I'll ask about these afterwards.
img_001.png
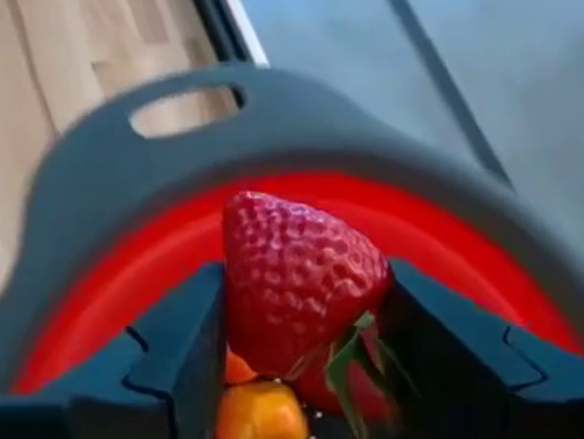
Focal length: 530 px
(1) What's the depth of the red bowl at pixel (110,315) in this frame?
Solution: Roughly 15 cm.
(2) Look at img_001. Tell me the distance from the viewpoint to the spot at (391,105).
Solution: 160 cm.
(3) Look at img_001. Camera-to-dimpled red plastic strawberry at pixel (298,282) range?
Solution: The depth is 9 cm.
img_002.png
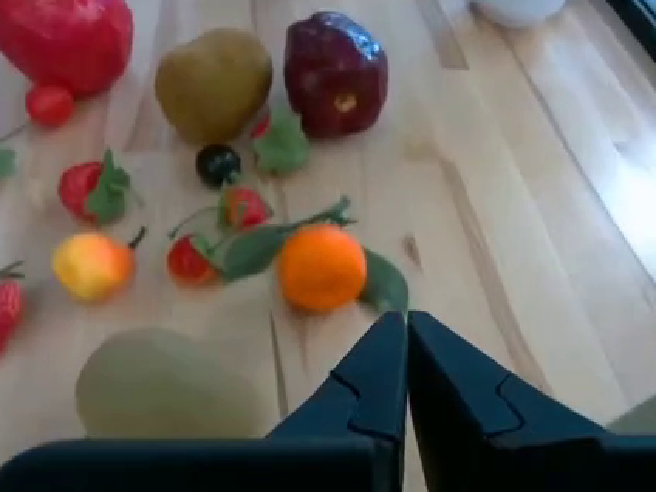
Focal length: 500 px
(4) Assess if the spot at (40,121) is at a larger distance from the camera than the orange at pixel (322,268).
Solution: yes
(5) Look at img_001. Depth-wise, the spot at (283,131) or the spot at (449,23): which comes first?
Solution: Going with the spot at (283,131).
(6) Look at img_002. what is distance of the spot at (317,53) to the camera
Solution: Looks like 29 cm.
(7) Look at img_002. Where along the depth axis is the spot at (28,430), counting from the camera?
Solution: Somewhere near 22 cm.
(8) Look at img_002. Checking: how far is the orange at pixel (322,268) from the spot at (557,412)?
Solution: I'd say 18 cm.
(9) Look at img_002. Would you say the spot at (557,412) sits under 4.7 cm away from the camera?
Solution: no
